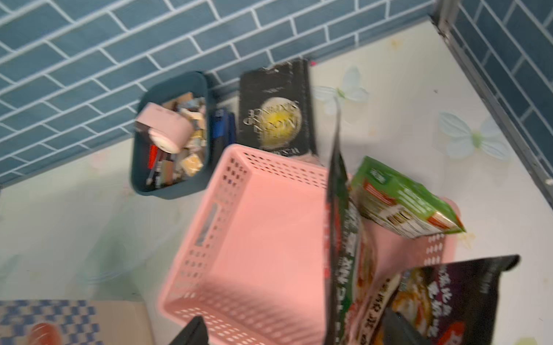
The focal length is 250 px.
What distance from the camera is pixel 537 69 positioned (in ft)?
1.184

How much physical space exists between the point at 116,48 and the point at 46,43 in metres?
0.106

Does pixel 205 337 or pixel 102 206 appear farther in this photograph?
pixel 102 206

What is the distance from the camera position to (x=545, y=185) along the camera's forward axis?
1.223 ft

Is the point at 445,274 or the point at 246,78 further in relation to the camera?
the point at 246,78

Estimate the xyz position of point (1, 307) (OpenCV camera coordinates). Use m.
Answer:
(-0.272, 0.126, 0.253)

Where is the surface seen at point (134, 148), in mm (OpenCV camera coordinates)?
(-281, -43, 507)

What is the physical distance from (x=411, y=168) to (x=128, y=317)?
0.504m

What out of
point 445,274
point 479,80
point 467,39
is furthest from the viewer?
point 467,39

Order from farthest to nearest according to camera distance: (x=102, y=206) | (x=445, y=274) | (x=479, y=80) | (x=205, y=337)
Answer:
1. (x=102, y=206)
2. (x=479, y=80)
3. (x=445, y=274)
4. (x=205, y=337)

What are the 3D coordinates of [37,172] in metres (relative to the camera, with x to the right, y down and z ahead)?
(-0.640, 0.001, 0.697)

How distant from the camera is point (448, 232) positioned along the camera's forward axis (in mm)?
265

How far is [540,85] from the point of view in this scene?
36.0 centimetres

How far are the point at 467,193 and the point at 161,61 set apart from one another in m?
0.596

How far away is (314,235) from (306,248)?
23 millimetres

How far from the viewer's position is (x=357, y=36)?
531 mm

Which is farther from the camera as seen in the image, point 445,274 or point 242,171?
point 242,171

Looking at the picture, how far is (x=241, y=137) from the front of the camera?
0.499 meters

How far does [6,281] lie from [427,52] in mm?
1004

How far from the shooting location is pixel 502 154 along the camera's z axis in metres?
0.368

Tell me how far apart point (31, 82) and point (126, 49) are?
0.678 ft

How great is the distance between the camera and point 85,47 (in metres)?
0.480

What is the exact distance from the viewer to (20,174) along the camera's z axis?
0.724 meters
